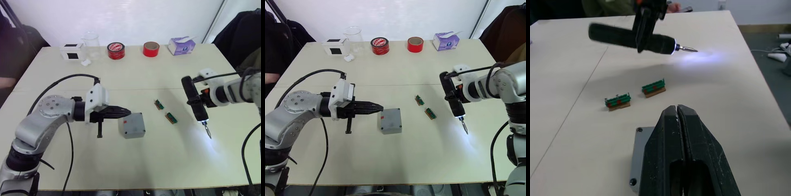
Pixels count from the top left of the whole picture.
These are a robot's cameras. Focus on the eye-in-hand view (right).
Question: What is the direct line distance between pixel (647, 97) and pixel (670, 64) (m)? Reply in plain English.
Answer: Taking depth into account, pixel (647, 97) and pixel (670, 64) are 0.099 meters apart.

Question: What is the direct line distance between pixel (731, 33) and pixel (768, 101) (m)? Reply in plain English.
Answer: Taking depth into account, pixel (731, 33) and pixel (768, 101) are 0.246 meters apart.

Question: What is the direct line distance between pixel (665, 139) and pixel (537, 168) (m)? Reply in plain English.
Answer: Taking depth into account, pixel (665, 139) and pixel (537, 168) are 0.253 meters apart.

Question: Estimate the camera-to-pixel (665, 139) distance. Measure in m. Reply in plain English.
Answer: From the viewpoint of this photo, pixel (665, 139) is 0.063 meters away.

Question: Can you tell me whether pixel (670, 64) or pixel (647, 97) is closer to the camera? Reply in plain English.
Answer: From the camera's viewpoint, the closer of pixel (670, 64) and pixel (647, 97) is pixel (647, 97).

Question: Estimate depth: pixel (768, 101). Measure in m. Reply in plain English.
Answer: Pixel (768, 101) has a depth from the camera of 0.269 meters.

